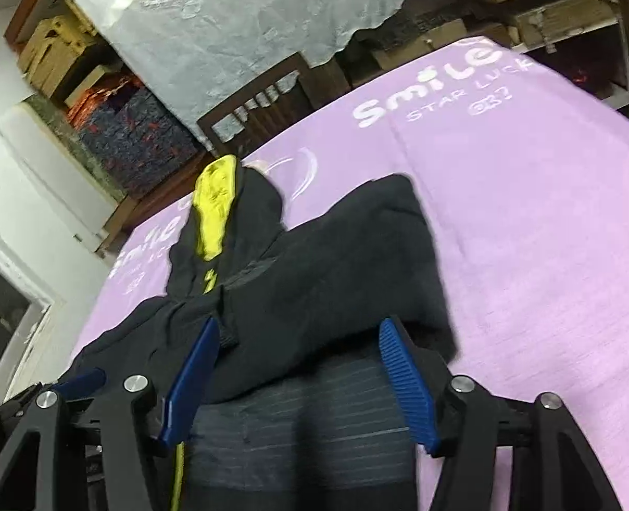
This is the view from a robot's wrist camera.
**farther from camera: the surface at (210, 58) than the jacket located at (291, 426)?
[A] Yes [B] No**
A

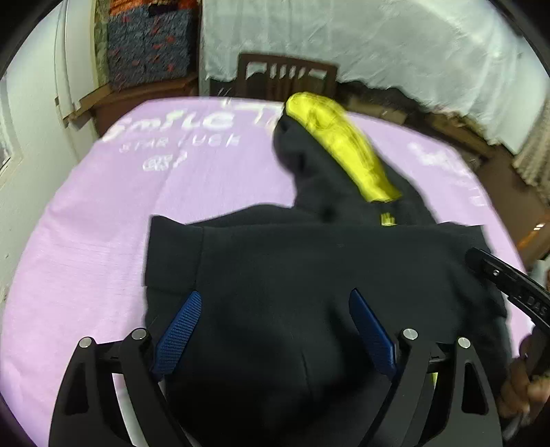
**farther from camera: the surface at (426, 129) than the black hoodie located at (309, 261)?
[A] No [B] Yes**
B

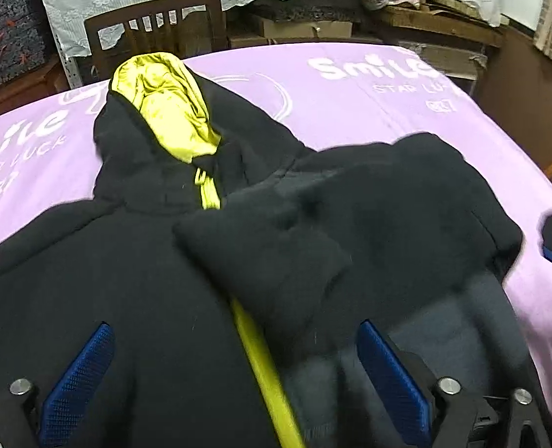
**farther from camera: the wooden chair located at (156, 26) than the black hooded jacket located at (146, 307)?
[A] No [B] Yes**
B

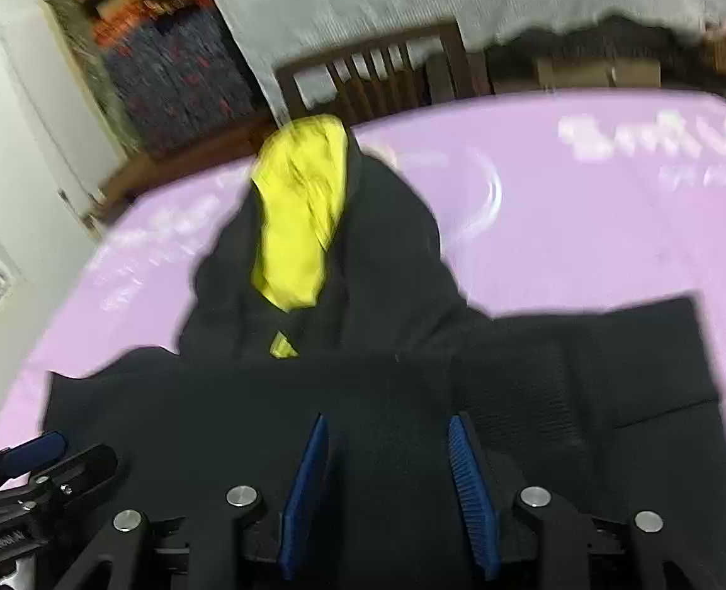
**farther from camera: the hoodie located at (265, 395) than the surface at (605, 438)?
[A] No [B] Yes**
B

